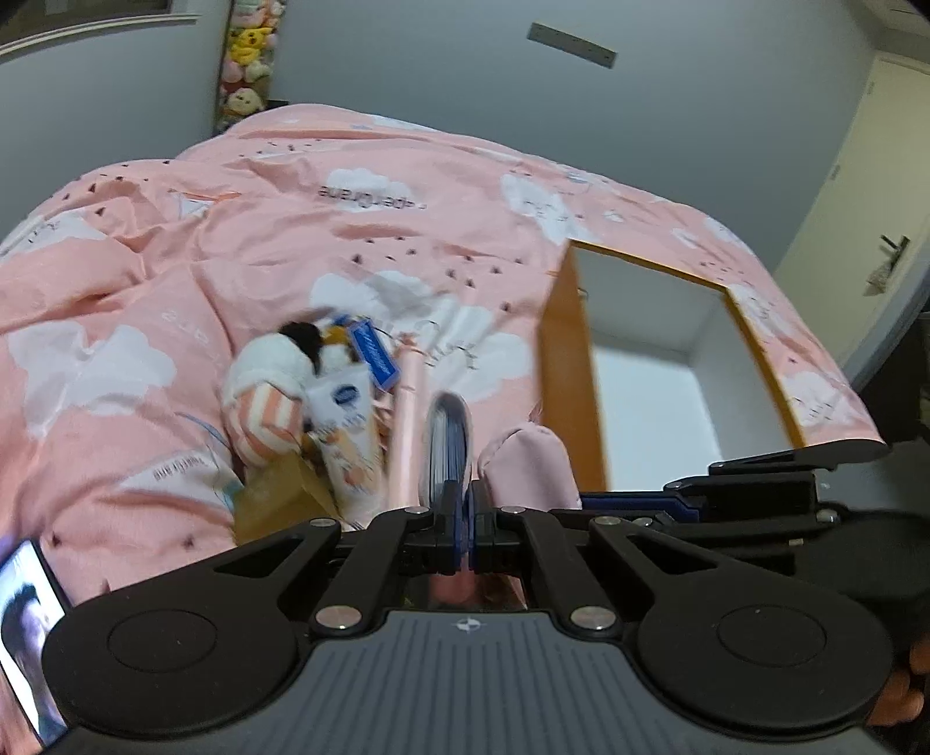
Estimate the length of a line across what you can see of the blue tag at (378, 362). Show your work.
Actual size ~ 6.3 cm
Edge pixels: (355, 322), (392, 386)
Apparent size = sqrt((392 - 355)**2 + (386 - 322)**2) = 74 px
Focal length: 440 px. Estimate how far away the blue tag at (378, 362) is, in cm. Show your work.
Distance from the camera = focal length * actual size / apparent size = 440 * 6.3 / 74 = 37.5 cm
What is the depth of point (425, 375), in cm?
41.5
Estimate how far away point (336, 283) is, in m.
0.42
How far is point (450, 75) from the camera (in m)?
1.63
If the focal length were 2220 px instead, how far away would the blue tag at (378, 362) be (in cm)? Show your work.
Distance from the camera = focal length * actual size / apparent size = 2220 * 6.3 / 74 = 189.0 cm
